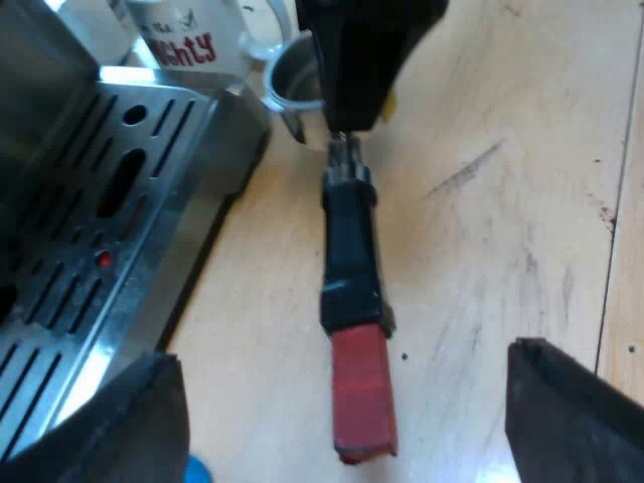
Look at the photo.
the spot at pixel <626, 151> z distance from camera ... 39 cm
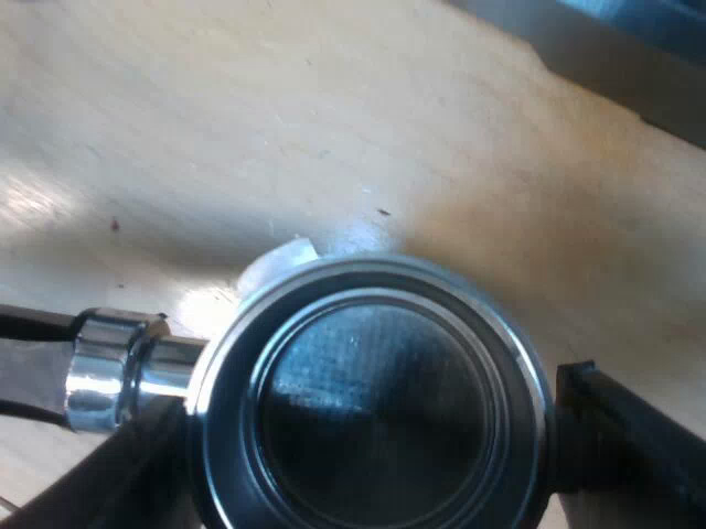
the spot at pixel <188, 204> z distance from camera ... 26 cm
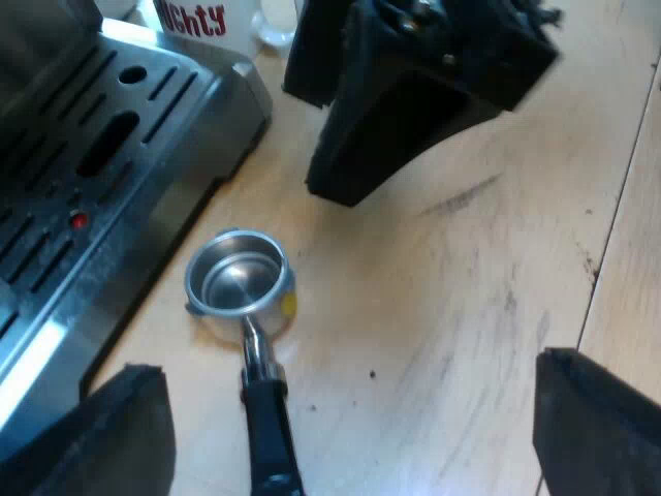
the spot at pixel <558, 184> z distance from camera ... 42 cm
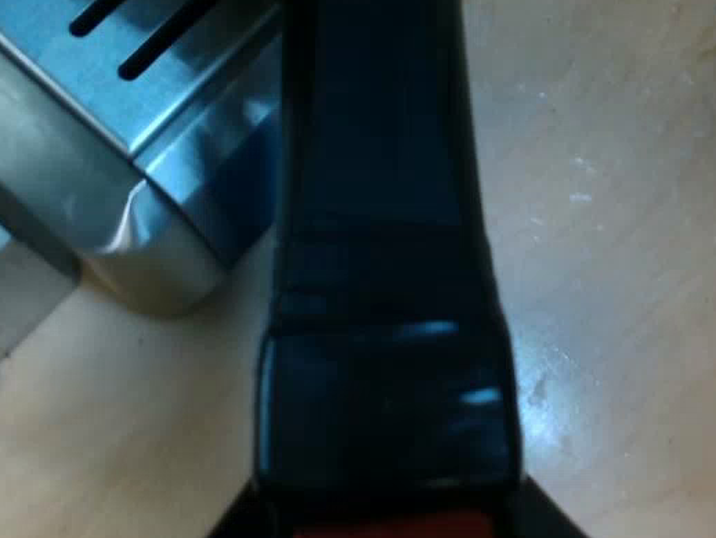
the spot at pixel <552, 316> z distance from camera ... 25 cm
